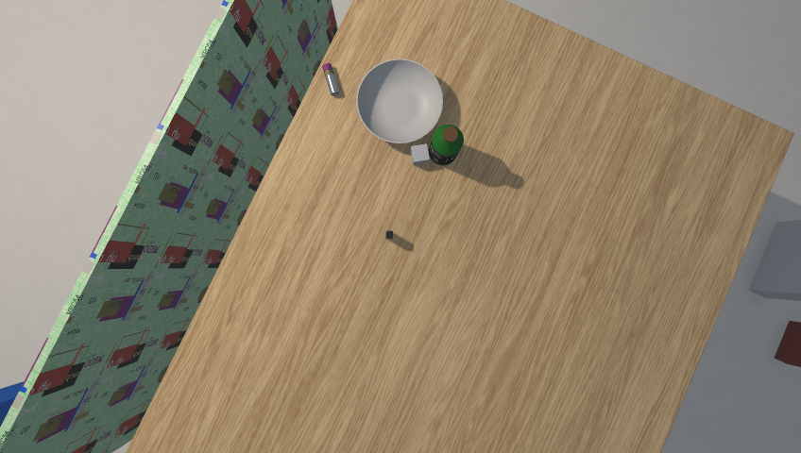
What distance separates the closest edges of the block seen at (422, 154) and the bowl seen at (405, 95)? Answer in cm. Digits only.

1.1

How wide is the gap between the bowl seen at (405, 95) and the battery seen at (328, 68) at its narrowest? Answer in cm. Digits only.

5.3

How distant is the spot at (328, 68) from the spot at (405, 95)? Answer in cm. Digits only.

18.6

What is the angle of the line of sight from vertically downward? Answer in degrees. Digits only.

4

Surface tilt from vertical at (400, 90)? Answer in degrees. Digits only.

88

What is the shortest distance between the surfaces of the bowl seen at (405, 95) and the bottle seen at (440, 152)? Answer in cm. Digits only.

1.5

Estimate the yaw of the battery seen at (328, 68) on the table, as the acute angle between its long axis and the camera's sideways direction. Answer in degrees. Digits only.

73

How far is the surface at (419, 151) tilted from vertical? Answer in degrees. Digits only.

90

